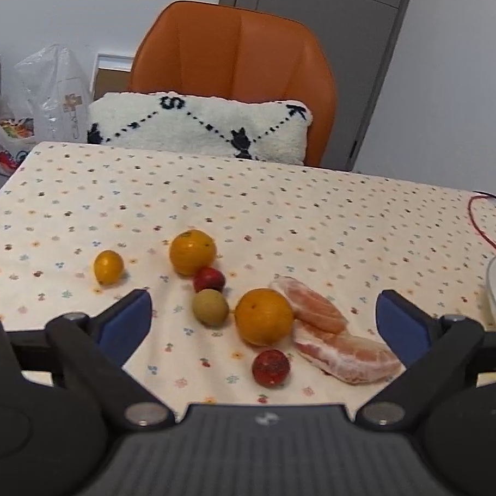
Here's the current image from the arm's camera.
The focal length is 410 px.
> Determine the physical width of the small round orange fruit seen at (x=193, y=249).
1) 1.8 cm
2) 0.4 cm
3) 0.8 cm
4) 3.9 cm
4)
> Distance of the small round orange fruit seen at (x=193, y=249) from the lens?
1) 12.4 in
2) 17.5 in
1)
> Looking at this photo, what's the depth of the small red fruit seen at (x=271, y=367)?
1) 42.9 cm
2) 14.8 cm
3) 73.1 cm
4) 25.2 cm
4)
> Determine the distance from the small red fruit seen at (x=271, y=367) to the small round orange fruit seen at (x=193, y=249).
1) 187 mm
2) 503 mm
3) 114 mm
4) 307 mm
3)
